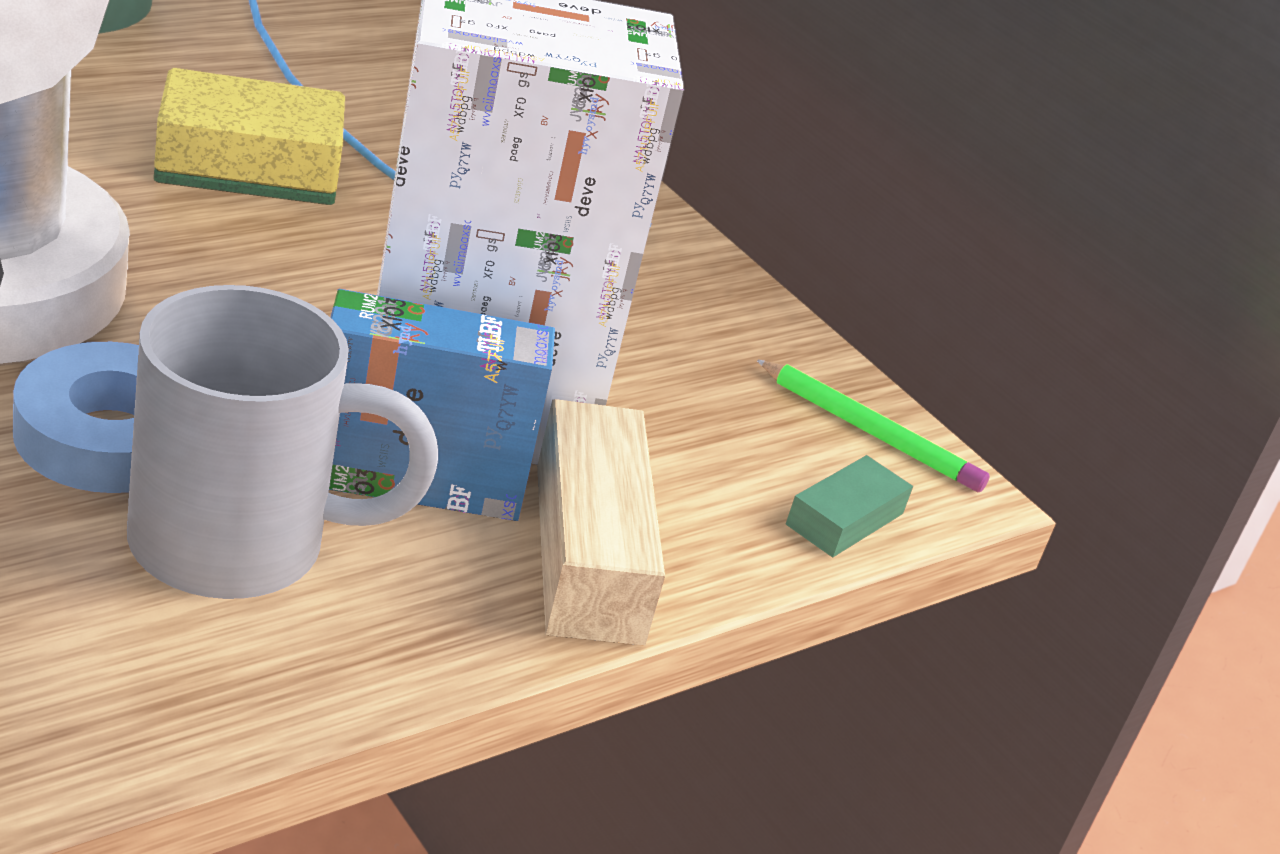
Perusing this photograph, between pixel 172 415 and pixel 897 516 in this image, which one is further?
pixel 897 516

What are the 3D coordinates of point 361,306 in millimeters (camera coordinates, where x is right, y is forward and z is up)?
(-104, 684, 45)

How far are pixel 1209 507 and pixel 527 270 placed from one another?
38.3 centimetres

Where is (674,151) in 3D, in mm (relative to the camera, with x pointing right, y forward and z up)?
(22, 1173, 176)

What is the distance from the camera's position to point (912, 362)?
1035mm

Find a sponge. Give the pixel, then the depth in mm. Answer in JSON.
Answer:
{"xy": [249, 137], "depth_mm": 859}

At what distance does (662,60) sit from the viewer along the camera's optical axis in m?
0.672

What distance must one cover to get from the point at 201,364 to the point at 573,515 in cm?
14.5

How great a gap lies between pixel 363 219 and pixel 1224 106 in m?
0.404

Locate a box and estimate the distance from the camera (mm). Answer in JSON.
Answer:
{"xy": [457, 391], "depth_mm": 684}

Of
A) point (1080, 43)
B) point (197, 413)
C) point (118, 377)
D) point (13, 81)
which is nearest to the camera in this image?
point (197, 413)

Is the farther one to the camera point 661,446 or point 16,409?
point 661,446

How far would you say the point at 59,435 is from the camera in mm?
674

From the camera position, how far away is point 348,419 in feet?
2.269

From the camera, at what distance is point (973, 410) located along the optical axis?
1003 millimetres

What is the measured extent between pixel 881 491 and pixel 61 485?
325 millimetres

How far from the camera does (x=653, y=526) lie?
26.67 inches

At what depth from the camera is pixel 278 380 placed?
0.675 metres

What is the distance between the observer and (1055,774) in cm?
100.6
